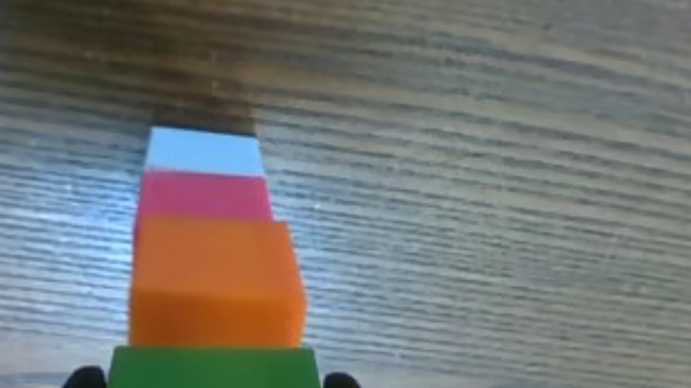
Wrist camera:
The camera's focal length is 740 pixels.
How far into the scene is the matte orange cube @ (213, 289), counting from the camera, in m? roughly 0.106 m
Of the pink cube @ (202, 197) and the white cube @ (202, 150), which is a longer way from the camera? the white cube
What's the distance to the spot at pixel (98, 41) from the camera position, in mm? roughly 162 mm
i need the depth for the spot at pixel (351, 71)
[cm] roughly 17.6 cm
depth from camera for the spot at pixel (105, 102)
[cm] roughly 16.7 cm
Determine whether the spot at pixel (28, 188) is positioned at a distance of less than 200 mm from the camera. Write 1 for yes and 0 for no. 1
